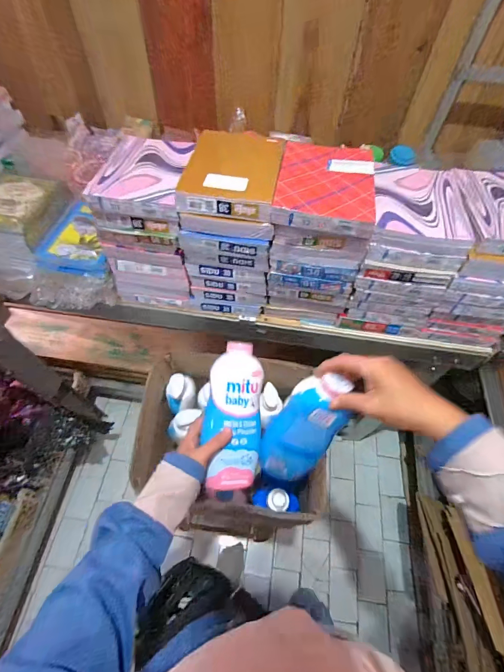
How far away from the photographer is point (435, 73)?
2.783 ft

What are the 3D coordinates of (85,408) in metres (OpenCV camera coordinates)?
(-0.638, 0.279, 1.266)

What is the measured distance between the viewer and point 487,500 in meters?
0.29

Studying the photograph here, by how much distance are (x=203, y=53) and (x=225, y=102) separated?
0.13m

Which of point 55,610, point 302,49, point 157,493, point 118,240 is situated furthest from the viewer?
point 302,49

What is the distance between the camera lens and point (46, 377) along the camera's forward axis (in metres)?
1.12

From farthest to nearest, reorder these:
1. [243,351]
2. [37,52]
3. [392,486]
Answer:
1. [392,486]
2. [37,52]
3. [243,351]

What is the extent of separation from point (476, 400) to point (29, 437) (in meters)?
1.24

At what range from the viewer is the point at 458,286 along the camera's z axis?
0.59m

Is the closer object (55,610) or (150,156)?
(55,610)

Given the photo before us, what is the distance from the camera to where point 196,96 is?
39.98 inches

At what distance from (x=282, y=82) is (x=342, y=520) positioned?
146.2cm

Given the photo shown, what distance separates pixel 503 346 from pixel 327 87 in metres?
0.83

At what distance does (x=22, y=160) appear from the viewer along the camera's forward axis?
910 mm

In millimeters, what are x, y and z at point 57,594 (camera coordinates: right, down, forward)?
(-185, 245, 313)

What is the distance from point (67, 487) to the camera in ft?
3.96

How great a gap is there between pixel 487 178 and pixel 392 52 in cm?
49.6

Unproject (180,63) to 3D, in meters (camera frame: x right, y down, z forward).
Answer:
(-0.210, -0.803, 0.970)

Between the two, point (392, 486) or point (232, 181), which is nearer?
point (232, 181)

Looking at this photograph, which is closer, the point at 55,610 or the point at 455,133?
the point at 55,610

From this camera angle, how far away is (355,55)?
87.4cm

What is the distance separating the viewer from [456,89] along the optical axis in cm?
84.5

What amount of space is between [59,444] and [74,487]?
24.7cm
